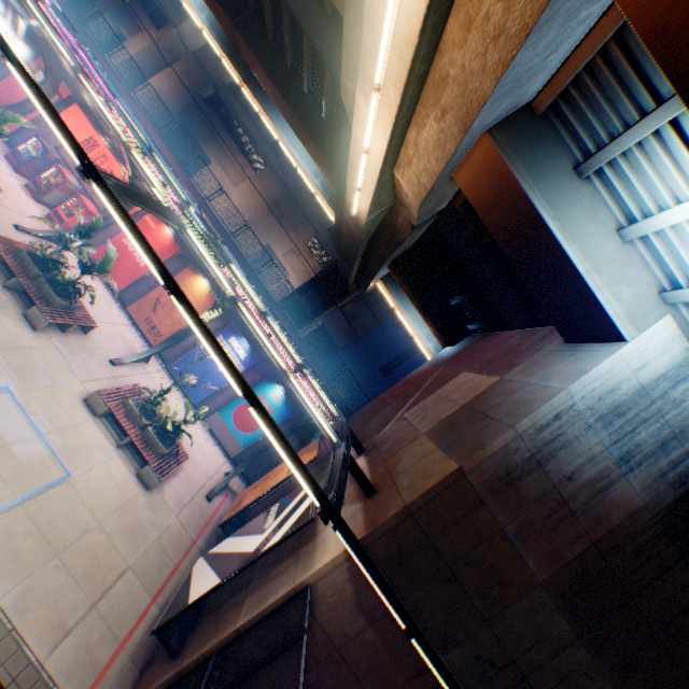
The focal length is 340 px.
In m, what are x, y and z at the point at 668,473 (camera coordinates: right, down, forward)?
(7.46, 2.97, 7.94)

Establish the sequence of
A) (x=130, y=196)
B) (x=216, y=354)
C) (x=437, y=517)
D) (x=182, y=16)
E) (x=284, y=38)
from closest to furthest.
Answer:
(x=216, y=354)
(x=130, y=196)
(x=437, y=517)
(x=284, y=38)
(x=182, y=16)

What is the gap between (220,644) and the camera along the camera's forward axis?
24.5 ft

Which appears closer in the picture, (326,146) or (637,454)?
(637,454)

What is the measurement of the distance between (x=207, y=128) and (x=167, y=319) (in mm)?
32446

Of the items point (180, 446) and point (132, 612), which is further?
point (180, 446)

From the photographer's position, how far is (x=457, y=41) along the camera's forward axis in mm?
6031

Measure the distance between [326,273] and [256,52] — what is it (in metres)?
14.7

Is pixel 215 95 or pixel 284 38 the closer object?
pixel 284 38

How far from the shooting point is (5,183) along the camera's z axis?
1636cm

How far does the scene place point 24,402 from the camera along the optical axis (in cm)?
997

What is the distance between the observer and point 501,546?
25.4 ft

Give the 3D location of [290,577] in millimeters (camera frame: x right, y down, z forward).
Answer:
(-1254, 5376, 7945)

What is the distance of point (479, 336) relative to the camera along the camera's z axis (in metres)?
17.4

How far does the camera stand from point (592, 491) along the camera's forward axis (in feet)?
25.8

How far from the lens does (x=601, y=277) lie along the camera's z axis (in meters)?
7.98

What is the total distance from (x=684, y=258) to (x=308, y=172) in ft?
72.9

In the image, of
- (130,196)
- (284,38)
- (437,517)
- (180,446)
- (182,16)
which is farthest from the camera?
(182,16)

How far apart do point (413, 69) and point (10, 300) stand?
1447 cm

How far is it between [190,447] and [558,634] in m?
15.0

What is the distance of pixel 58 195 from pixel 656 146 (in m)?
24.5

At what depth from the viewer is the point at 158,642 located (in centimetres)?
911

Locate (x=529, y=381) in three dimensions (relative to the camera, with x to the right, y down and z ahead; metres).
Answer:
(5.00, 1.01, 9.33)
